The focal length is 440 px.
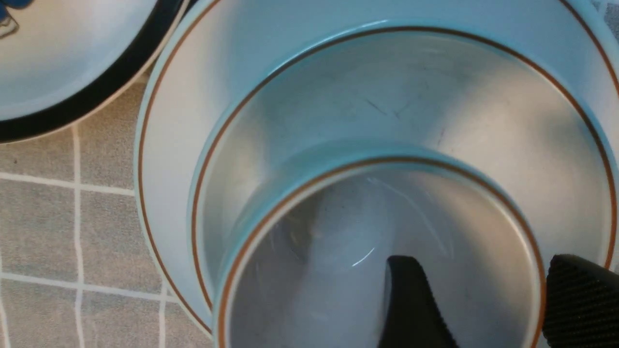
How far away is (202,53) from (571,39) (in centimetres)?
12.3

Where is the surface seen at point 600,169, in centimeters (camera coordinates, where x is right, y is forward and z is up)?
(10.2, 15.5, 0.4)

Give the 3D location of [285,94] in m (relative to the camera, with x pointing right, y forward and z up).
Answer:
(-0.009, 0.154, 0.030)

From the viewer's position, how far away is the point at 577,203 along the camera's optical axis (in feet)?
0.529

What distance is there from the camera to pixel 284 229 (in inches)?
6.11

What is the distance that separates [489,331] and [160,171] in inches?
4.73

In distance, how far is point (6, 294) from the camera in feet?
0.667

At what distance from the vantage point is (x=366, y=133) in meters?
0.159

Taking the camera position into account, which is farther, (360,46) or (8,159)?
(8,159)

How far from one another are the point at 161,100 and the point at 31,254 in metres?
0.105

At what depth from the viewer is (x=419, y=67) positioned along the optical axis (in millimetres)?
150

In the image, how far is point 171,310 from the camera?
200 millimetres

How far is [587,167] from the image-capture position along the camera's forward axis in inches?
6.15

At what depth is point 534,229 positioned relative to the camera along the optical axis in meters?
0.168

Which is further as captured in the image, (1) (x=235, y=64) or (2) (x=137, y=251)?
(2) (x=137, y=251)

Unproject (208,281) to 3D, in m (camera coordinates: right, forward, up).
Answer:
(-0.040, 0.168, -0.039)

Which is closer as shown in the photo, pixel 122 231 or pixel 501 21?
pixel 501 21

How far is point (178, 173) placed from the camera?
0.535ft

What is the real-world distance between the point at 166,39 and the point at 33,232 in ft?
0.367

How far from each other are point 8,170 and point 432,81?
0.177 metres

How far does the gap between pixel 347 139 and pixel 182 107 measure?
2.38 inches
